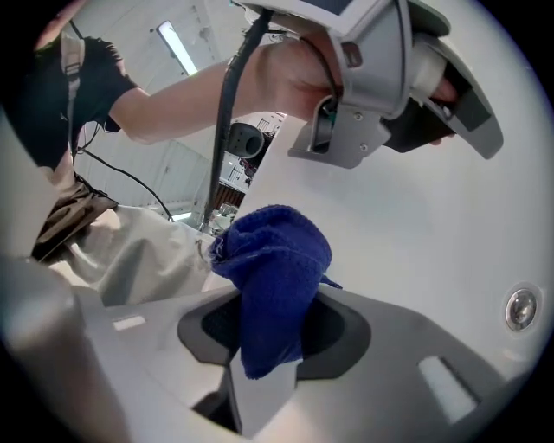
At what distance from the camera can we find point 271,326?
67 mm

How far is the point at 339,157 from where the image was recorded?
9.6 cm

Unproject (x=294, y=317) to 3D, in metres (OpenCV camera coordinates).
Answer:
(0.011, 0.060, 0.069)

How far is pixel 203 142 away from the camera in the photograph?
2.989 meters

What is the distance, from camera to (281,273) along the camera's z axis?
2.79 inches

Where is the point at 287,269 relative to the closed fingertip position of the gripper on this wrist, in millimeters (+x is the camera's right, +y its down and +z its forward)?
(13, -24, -35)

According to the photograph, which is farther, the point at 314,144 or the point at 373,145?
the point at 314,144

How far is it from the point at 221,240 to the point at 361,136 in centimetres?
12.1

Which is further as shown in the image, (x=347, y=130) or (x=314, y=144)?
(x=314, y=144)

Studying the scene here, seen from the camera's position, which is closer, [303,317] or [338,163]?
[303,317]

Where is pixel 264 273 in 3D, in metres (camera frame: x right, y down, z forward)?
(-0.007, 0.032, 0.072)

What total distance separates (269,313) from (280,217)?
6.2 centimetres

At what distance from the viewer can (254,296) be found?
0.071 m

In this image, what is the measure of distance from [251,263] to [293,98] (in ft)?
0.428

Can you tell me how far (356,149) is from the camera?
0.082m

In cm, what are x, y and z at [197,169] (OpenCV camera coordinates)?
(-245.0, -155.0, 354.1)

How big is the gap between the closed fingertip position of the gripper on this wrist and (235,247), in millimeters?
48

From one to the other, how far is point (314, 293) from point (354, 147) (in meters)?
0.106

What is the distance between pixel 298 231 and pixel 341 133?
7.8 cm

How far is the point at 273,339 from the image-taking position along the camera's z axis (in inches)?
2.61

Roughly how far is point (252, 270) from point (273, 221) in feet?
0.113

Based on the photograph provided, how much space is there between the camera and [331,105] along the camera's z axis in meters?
0.079

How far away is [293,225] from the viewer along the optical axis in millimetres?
90
